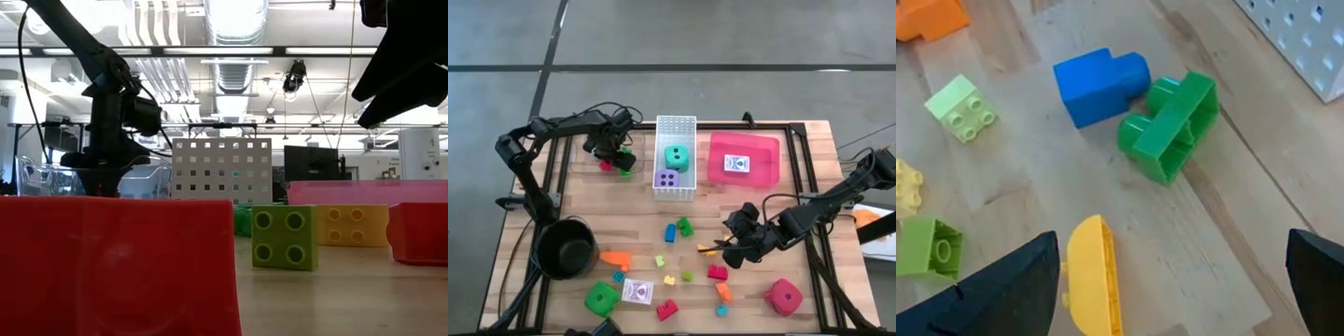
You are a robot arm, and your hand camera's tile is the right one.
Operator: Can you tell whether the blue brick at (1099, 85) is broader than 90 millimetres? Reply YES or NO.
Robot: NO
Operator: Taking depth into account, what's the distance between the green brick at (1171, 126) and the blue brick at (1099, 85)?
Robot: 55 millimetres
